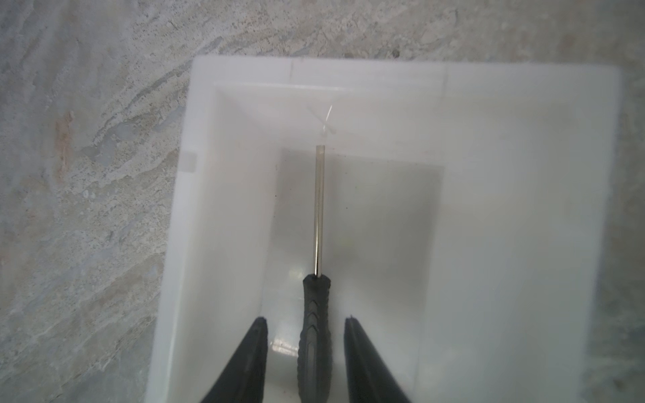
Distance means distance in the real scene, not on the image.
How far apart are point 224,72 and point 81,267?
0.686 ft

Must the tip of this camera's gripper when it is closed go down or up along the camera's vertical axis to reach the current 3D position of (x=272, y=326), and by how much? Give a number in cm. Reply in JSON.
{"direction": "down", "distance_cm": 2.8}

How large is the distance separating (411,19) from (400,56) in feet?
0.07

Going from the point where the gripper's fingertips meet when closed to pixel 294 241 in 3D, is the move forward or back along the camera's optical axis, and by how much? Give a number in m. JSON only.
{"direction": "forward", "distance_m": 0.053}

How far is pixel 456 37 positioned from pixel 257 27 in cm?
12.9

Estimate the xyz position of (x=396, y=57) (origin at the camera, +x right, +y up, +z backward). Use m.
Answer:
(0.053, 0.083, -0.141)

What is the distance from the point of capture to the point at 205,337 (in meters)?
0.10

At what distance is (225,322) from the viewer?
0.11m

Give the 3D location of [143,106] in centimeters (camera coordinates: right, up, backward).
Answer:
(-13.0, 6.7, -17.6)

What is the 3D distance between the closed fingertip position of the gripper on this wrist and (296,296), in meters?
0.05

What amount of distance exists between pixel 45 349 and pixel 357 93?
0.984 ft

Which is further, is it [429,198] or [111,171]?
[111,171]

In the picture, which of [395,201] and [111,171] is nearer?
[395,201]

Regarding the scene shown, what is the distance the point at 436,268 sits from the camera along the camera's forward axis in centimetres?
13.1

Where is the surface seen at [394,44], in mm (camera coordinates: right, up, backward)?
(52, 91, -142)

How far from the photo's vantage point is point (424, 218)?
0.13m

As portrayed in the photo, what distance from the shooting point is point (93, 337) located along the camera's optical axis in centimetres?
17.7

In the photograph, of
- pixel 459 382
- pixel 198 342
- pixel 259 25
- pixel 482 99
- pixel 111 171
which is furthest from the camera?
pixel 111 171

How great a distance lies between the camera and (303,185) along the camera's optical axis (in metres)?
0.15

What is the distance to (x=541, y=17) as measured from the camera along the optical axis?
128 millimetres

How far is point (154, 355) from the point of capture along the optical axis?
7.9cm

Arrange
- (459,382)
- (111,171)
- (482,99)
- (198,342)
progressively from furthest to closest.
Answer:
1. (111,171)
2. (459,382)
3. (198,342)
4. (482,99)

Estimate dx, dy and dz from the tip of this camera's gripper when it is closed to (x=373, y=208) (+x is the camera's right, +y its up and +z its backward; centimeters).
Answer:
(3.9, 4.5, -4.5)

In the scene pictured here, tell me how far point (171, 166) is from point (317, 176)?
0.364ft

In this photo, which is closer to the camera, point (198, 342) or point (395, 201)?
point (198, 342)

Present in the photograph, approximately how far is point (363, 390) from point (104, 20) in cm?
29.2

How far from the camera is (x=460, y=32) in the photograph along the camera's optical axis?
0.443ft
